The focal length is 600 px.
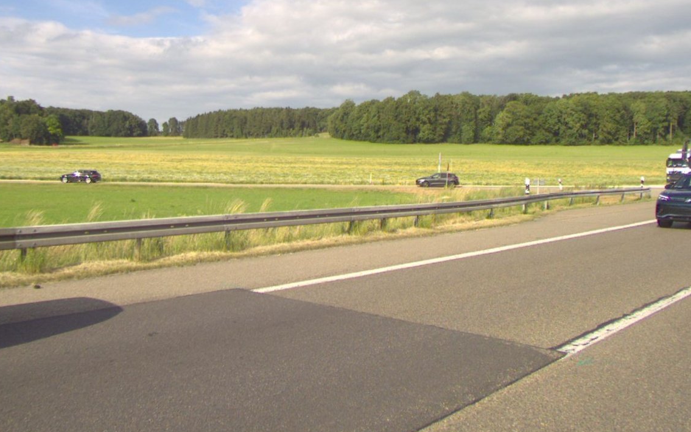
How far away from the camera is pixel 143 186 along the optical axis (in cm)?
6225

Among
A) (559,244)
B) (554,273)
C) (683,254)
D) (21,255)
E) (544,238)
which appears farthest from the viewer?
(544,238)

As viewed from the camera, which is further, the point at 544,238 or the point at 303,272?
the point at 544,238

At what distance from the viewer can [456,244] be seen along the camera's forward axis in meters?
13.8

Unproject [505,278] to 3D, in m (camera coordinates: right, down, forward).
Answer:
(2.27, 0.86, 9.33)

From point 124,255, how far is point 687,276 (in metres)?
8.60

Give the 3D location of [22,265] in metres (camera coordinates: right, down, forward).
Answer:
(-4.71, 0.72, 8.29)

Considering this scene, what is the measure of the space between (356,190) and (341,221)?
4695 centimetres

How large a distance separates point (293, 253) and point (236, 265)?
205cm

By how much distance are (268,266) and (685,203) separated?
45.8 ft

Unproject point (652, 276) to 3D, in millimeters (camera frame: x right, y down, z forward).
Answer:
(4411, 821, 9764)

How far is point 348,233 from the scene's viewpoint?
14460mm

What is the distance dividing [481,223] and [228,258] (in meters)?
9.69

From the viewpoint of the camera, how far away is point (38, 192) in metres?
52.3

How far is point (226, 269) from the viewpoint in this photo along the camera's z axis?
31.5 feet

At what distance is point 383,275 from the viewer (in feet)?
30.8

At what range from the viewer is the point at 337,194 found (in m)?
57.3

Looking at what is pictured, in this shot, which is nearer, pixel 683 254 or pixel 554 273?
pixel 554 273

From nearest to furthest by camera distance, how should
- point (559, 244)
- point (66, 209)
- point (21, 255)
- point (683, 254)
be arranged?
point (21, 255)
point (683, 254)
point (559, 244)
point (66, 209)

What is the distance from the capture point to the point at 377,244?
13446 millimetres

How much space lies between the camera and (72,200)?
44913 millimetres

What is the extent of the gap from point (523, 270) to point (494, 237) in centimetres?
527

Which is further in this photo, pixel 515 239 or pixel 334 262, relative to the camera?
pixel 515 239
